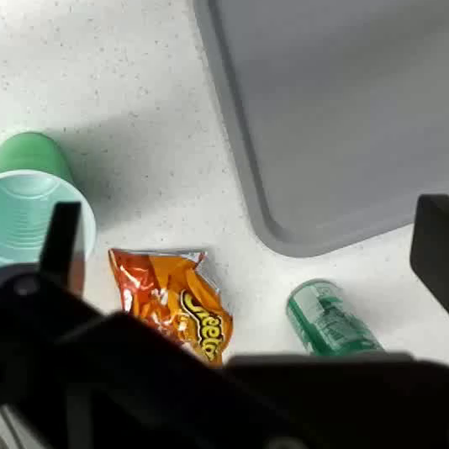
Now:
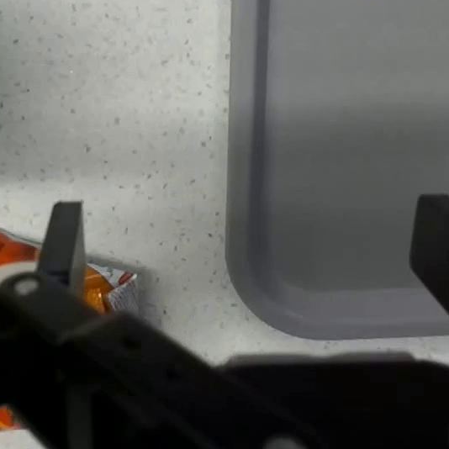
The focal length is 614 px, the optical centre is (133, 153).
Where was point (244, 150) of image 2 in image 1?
[246, 169]
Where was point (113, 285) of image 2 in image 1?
[197, 262]
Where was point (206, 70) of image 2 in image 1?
[213, 132]
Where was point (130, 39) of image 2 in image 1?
[167, 130]
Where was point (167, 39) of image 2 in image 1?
[187, 124]
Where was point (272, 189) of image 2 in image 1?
[268, 182]
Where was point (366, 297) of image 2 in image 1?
[338, 223]
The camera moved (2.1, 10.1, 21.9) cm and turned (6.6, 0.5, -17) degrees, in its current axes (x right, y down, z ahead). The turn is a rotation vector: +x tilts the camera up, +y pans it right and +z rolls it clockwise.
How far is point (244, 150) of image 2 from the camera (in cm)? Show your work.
Match in image 1: (246, 169)
Lens distortion: small
Without the rotation = (246, 169) rotated by (-6.6, -0.5, 17) degrees = (222, 271)
Disparity in y = 271 − 150 = 121 px
Pixels from centre = 271 − 153 = 118 px
Depth = (focal length × move down − pixels from centre × move ahead) / disparity = (614 × 10.1 − 118 × 21.9) / 121 = (6201.4 − 2584.2) / 121 = 3617.2 / 121 = 29.9 cm
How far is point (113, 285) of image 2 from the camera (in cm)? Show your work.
Match in image 1: (197, 262)
Lens distortion: small
Without the rotation = (197, 262) rotated by (-6.6, -0.5, 17) degrees = (147, 349)
Disparity in y = 349 − 285 = 64 px
Pixels from centre = 349 − 153 = 196 px
Depth = (focal length × move down − pixels from centre × move ahead) / disparity = (614 × 10.1 − 196 × 21.9) / 64 = (6201.4 − 4292.4) / 64 = 1909 / 64 = 29.8 cm
